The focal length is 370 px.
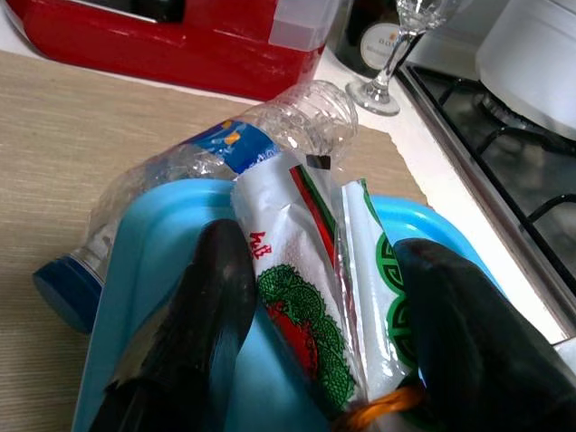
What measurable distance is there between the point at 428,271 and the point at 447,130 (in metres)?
0.359

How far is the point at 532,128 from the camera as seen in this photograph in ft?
1.334

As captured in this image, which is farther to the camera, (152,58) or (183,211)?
(152,58)

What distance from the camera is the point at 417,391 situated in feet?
0.230

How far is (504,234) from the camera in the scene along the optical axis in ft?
1.029

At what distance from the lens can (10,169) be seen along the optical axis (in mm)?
199

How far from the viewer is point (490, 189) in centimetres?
33.5

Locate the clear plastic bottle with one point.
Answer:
(262, 144)

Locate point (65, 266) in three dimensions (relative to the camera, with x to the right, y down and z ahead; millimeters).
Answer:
(-79, 18, 130)

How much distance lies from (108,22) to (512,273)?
14.17 inches

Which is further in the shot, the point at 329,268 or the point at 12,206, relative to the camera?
the point at 12,206

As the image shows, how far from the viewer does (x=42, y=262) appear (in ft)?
0.556

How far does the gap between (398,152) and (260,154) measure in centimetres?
21.1

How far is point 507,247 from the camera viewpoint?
306 millimetres

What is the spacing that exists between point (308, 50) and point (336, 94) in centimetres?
7.0

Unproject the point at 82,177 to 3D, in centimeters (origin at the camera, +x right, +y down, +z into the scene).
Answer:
(-11.7, -2.2, 20.9)

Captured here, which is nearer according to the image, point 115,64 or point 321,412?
point 321,412

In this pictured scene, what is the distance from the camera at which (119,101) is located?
0.871 ft
